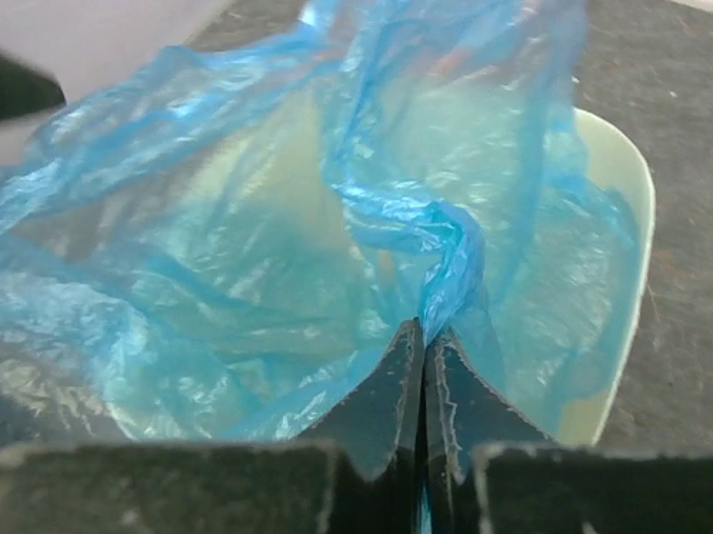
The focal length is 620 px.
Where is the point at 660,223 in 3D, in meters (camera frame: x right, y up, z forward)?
(0.265, 0.038, 0.509)

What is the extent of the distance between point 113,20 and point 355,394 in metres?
0.840

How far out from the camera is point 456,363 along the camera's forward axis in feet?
0.360

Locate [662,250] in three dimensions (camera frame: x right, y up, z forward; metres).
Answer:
(0.260, 0.014, 0.496)

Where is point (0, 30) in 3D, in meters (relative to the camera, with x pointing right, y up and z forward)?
(-0.387, 0.260, 0.725)

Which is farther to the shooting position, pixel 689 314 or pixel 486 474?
pixel 689 314

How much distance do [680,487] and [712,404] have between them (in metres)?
0.478

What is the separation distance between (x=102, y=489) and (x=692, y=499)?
30 millimetres

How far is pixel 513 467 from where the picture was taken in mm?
32

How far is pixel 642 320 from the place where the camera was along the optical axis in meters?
0.473

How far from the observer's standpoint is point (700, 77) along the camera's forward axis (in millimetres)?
570

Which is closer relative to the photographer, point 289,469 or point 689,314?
point 289,469

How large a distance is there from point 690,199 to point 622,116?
0.113 metres

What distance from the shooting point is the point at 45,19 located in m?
0.751

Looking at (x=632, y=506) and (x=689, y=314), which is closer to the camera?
(x=632, y=506)

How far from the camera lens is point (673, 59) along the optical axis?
58.9cm

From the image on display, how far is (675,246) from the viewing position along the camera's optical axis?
49.5 cm

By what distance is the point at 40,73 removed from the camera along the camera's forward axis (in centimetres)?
25.5

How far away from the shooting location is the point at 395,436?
79 mm

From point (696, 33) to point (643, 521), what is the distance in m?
0.708
